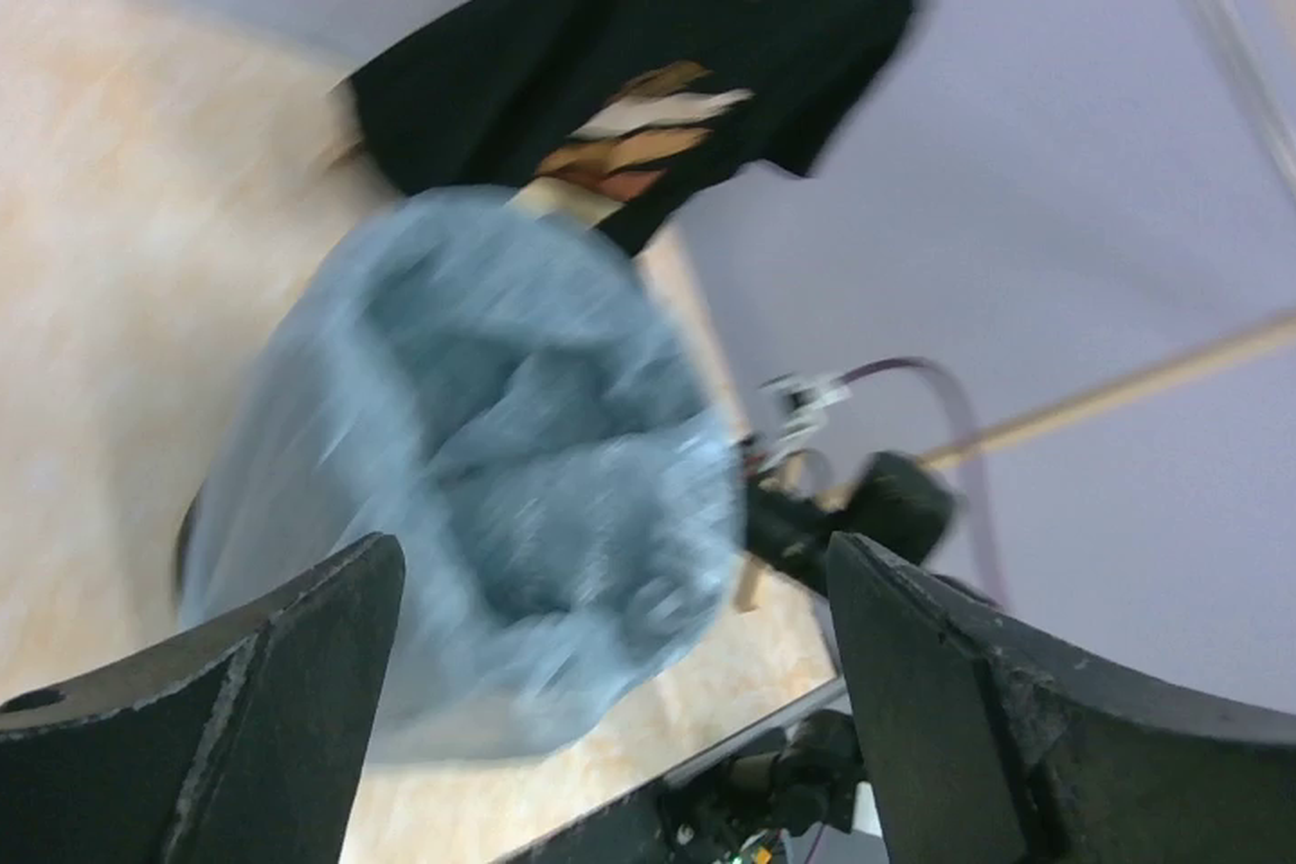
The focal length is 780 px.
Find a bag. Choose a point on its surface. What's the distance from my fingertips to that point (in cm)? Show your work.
Where the fingertips would meet: pixel (612, 533), depth ≈ 14.9 cm
Bag: pixel (503, 468), depth ≈ 41.1 cm
Forward = object depth - fingertip depth = 41.1 - 14.9 = 26.2 cm
Right of the fingertips ≈ -5.8 cm
Down from the fingertips ≈ 0.0 cm
Distance = sqrt(forward^2 + right^2 + down^2) = sqrt(26.2^2 + (-5.8)^2 + 0.0^2) = 26.8 cm
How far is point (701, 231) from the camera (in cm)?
110.0
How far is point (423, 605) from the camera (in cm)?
26.5
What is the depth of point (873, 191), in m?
0.930
